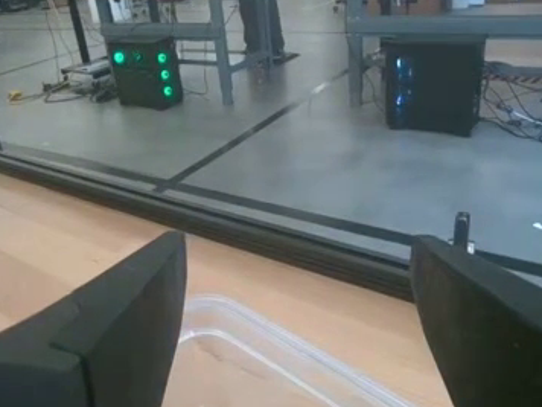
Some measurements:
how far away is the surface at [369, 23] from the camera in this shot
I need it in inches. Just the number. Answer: 114.1
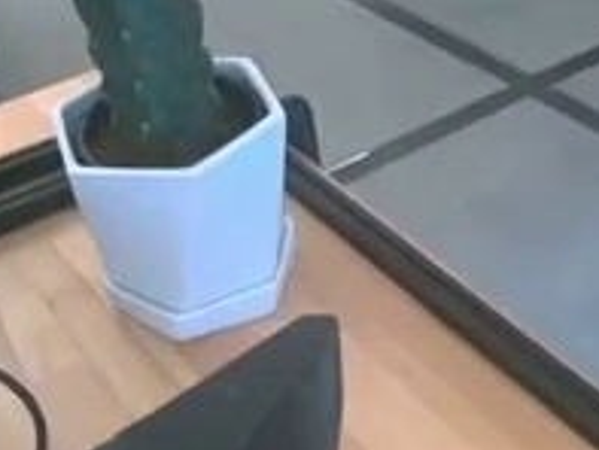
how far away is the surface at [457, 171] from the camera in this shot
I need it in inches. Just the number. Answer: 86.9
